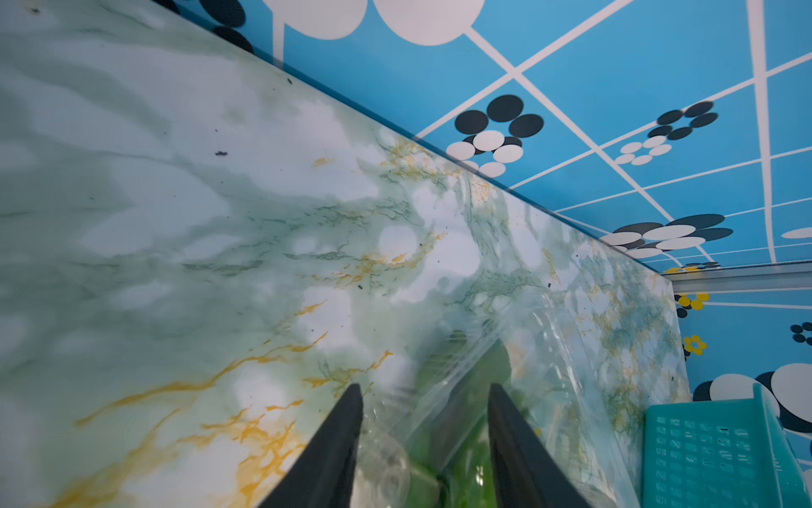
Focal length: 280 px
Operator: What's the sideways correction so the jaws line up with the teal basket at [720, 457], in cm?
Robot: Right by 29.2 centimetres.
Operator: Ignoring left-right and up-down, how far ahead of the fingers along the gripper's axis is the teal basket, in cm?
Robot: About 9.3 centimetres.
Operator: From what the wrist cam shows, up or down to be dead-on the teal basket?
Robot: Down.
